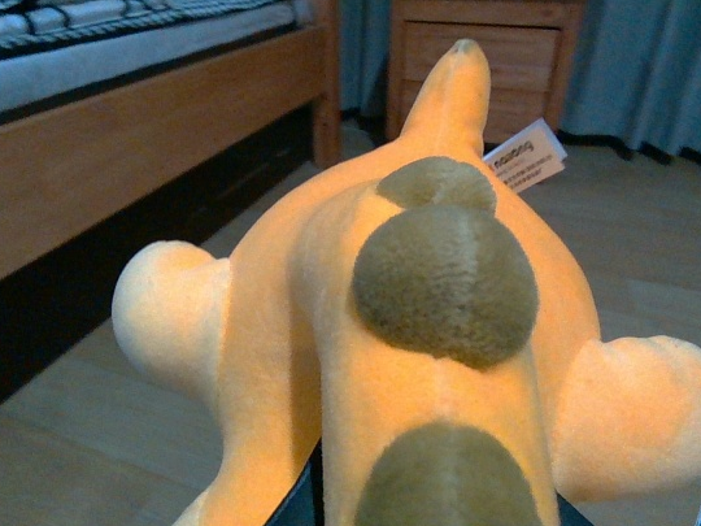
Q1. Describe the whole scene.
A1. A yellow-orange plush toy with brownish patches fills the foreground, with a printed tag sticking out behind it. A wooden bed frame stands on the left, and a wooden cabinet and blue curtains are in the background. The floor looks like wood planks.

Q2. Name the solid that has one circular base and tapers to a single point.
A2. A cone

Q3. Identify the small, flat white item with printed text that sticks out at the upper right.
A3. It is a label tag attached to the plush toy.

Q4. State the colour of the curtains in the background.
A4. Blue

Q5. Please identify which of the spot at (x=640, y=483) and the spot at (x=513, y=296) is nearest the camera.
A5. The spot at (x=513, y=296)

